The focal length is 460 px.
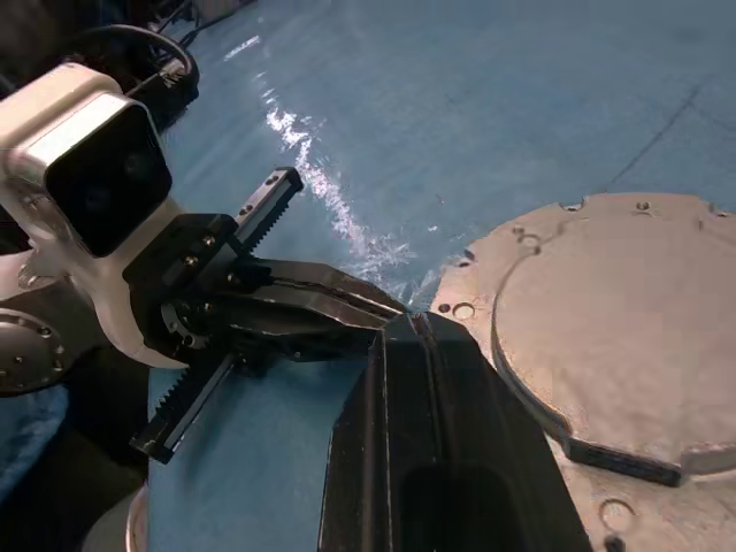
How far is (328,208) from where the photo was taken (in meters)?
0.25

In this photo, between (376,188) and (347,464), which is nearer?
(347,464)

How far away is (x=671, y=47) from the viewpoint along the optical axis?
0.22 m

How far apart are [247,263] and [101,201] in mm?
53

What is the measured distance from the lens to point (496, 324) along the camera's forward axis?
10.7 cm

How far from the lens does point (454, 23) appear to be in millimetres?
342

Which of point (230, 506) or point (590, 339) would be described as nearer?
point (590, 339)

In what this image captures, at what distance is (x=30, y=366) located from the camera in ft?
0.62

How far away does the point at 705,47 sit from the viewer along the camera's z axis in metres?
0.21

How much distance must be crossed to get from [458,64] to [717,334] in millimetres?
256

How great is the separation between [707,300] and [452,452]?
0.07m

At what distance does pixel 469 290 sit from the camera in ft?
0.40

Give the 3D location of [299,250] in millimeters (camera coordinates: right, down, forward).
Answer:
(-33, -14, 237)

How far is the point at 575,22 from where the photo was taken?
274 mm

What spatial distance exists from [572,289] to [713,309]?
0.091 ft

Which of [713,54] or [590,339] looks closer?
[590,339]

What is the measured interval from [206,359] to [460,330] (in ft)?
0.37

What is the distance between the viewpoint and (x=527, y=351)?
100 millimetres

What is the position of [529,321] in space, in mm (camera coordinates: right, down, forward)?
(38, 10, 105)

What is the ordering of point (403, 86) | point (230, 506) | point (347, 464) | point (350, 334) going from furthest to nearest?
point (403, 86) → point (230, 506) → point (350, 334) → point (347, 464)

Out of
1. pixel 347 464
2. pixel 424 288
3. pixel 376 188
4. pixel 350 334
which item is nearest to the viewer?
pixel 347 464

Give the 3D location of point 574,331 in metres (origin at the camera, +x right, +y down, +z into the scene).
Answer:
(0.047, 0.012, 0.102)
